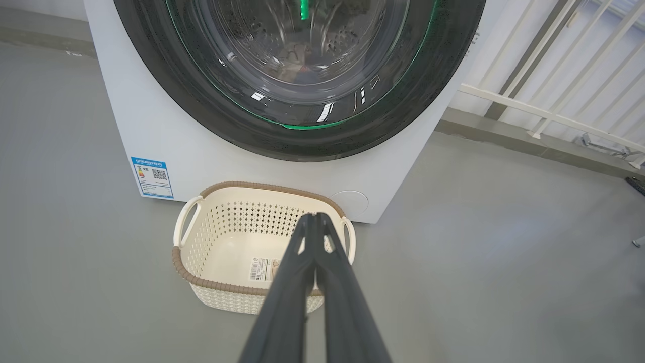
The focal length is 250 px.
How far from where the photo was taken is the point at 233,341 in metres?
0.390

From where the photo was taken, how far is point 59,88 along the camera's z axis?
2.323ft

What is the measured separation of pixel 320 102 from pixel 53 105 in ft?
2.651

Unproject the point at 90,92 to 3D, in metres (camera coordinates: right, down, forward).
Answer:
(-0.720, -0.266, 0.735)

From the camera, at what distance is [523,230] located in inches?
31.56

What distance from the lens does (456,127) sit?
1.265 meters

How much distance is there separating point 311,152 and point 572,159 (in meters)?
1.754

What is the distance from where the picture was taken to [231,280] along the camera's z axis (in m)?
0.457

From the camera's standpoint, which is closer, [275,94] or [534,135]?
[275,94]

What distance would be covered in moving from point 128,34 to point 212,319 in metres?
0.440

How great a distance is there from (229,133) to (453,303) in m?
0.579

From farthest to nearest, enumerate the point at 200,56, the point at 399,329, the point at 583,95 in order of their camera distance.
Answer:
1. the point at 583,95
2. the point at 399,329
3. the point at 200,56

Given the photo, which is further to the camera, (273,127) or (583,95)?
(583,95)

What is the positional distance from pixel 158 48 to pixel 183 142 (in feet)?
0.551

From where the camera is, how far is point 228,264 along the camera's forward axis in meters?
0.480

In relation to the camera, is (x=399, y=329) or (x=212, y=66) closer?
(x=212, y=66)

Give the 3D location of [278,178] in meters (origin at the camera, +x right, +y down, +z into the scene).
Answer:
(-0.089, 0.005, 0.510)

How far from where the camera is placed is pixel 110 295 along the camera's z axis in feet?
1.296

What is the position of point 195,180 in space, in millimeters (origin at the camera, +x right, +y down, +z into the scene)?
(-258, 8, 500)

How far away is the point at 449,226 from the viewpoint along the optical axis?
28.61 inches

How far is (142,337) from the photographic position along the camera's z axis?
0.364m

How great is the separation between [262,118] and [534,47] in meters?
1.427

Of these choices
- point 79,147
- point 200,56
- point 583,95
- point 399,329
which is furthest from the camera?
point 583,95
